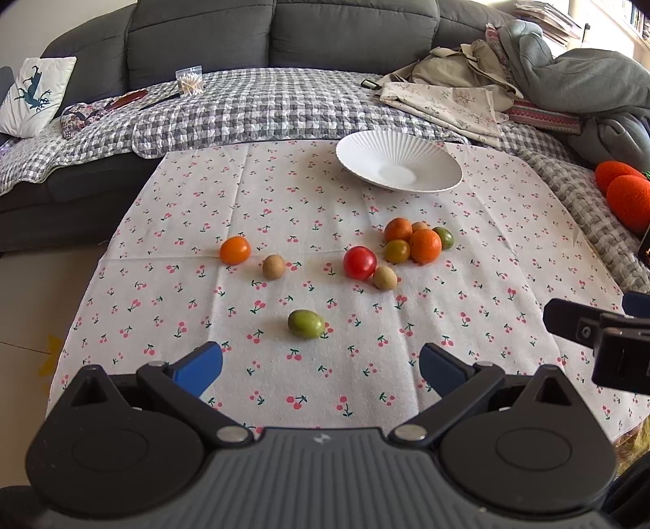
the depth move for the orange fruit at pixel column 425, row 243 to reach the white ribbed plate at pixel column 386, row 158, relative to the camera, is farther
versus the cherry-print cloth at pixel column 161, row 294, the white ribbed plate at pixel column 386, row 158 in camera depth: farther
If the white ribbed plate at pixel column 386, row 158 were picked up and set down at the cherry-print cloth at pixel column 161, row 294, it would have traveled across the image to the left.
